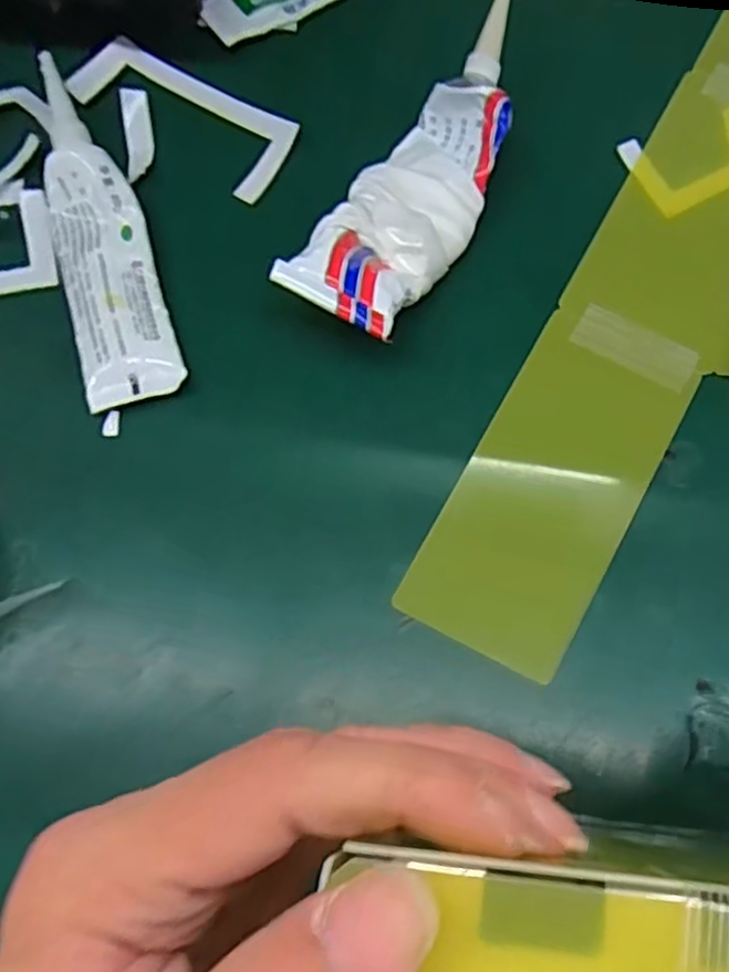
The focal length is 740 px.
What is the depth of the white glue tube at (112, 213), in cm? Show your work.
Edge pixels: (44, 52), (140, 402)
Actual size ≈ 14.9 cm
Size in pixels = √((140 - 44)² + (402 - 52)²) = 363 px
Depth = focal length · actual size / size in pixels = 740 · 14.9 / 363 = 30.4 cm
